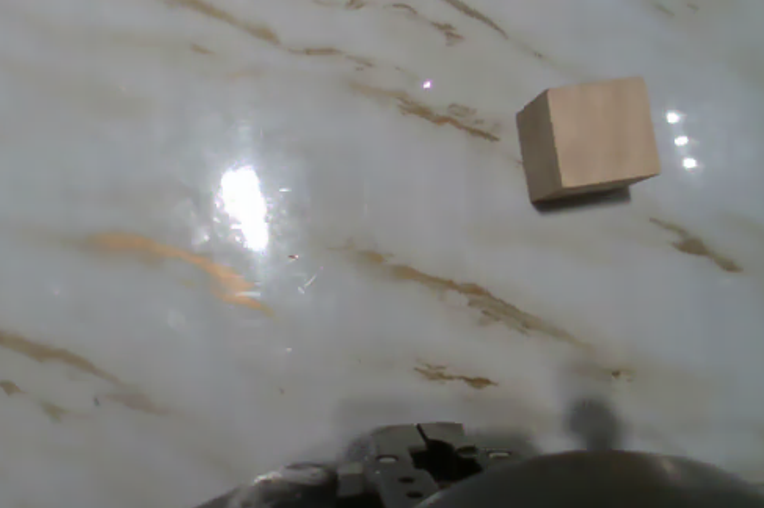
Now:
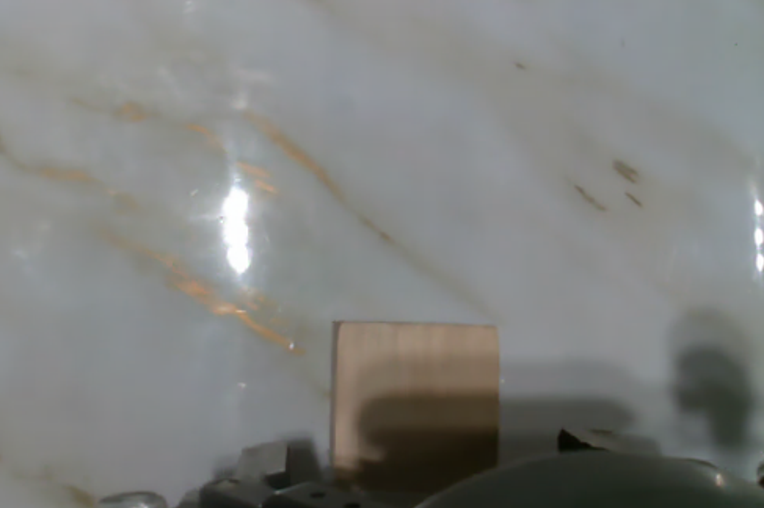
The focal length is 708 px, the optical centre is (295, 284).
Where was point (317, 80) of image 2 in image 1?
out of view
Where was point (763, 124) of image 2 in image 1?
out of view
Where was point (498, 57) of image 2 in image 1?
out of view
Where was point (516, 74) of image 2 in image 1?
out of view
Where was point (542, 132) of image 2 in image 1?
out of view
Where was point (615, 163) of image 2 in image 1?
out of view
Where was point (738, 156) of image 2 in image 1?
out of view
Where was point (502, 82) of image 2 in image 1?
out of view
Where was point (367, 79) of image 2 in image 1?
out of view
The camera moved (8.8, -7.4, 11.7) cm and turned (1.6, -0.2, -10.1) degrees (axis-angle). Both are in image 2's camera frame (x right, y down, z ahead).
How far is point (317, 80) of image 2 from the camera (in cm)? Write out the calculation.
Same point in image 1: out of view, so can't triangulate
Depth ≈ 26.6 cm
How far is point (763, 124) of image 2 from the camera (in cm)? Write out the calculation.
Same point in image 1: out of view, so can't triangulate
Depth ≈ 26.4 cm
